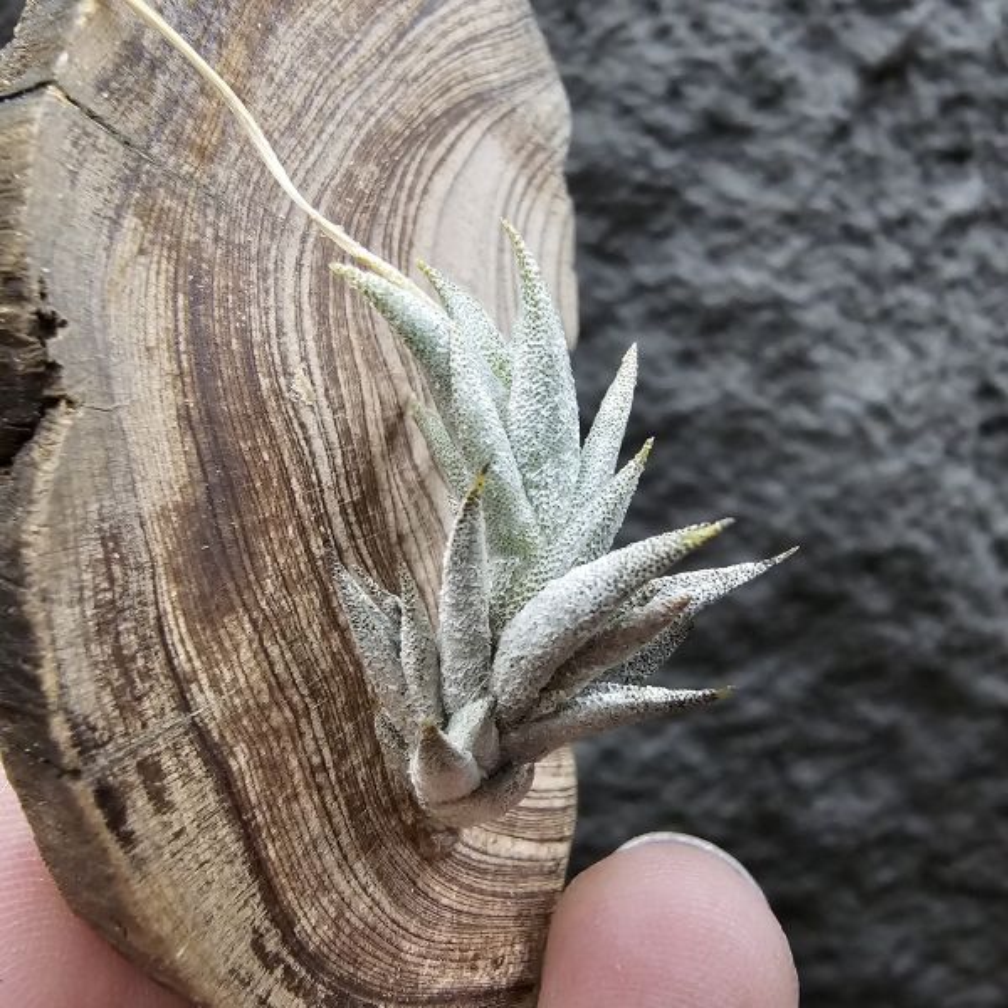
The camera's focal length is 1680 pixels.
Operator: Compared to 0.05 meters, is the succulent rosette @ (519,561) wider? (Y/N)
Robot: N
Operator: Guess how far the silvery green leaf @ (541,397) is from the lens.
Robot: 116 millimeters
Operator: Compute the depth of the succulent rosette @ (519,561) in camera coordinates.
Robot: 116 millimeters
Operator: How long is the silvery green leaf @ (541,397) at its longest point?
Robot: 21 millimeters
